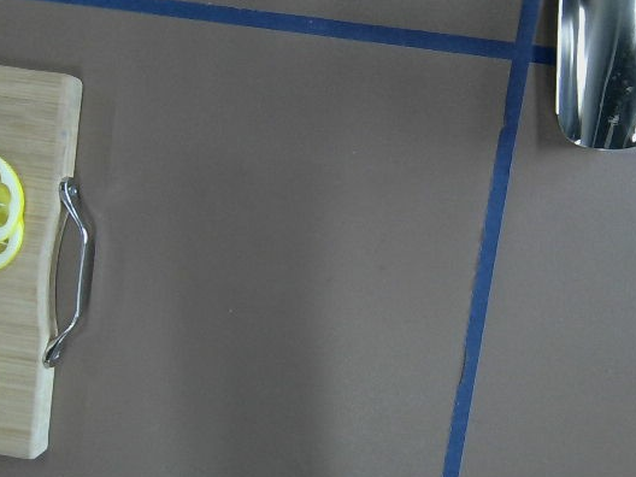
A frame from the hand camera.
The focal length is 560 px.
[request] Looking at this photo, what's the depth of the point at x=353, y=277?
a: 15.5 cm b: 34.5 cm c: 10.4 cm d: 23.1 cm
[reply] b
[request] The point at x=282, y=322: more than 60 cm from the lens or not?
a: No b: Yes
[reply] a
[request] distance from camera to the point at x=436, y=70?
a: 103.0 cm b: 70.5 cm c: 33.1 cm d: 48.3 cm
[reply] c
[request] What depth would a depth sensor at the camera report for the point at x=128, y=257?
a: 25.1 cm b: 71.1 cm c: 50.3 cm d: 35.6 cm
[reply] d
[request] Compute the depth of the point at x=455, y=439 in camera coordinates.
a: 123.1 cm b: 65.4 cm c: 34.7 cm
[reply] c
